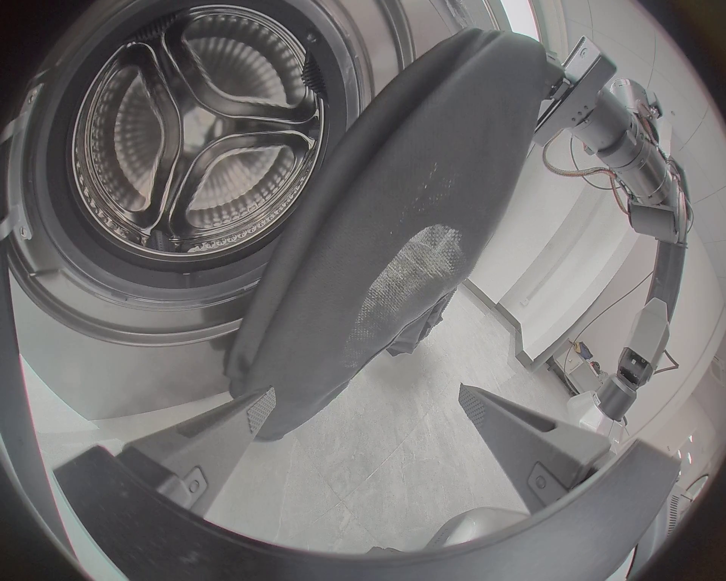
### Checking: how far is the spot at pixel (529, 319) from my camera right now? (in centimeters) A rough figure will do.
171cm.

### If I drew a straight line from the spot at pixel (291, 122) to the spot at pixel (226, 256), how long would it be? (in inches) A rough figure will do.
13in.

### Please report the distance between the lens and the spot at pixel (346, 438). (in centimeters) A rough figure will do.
43cm.

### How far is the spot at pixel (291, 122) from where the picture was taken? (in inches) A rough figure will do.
13in.

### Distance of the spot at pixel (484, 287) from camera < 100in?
Yes.

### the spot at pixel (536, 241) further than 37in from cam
Yes.

